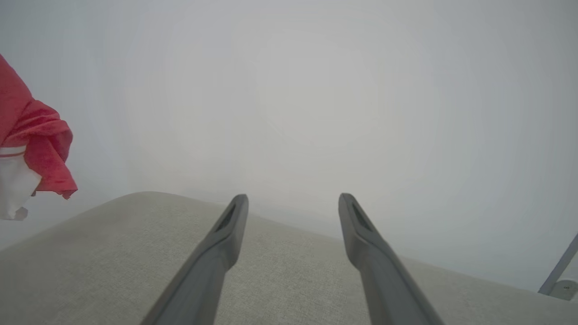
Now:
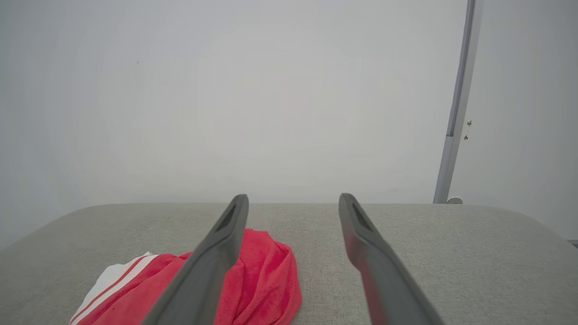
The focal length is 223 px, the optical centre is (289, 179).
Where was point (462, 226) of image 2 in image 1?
out of view
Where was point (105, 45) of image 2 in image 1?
[188, 27]
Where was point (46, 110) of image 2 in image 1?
[127, 88]
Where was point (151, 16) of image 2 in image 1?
out of view
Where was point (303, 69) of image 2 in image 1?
[415, 76]
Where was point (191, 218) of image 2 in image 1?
[244, 241]
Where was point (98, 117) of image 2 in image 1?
[171, 103]
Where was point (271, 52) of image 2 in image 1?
[375, 50]
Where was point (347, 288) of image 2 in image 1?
out of view
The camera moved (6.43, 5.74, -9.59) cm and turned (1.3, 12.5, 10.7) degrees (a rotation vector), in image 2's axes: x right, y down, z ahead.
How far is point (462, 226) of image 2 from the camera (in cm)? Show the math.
In image 1: out of view, so can't triangulate
Depth by eye ≈ 36.6 cm
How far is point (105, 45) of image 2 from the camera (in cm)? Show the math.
In image 1: (188, 27)
Lens distortion: too large to triangulate
Depth by eye ≈ 57.3 cm
